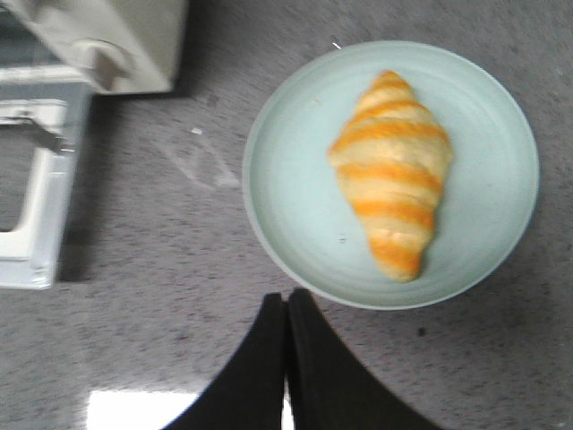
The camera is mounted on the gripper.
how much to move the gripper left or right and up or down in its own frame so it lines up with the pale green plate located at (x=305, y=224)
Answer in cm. right by 1.4, down by 5.9
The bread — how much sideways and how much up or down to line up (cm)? right by 6.9, up by 0.2
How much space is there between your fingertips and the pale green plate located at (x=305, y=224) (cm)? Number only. 21.7
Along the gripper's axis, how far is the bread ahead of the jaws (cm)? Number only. 18.5
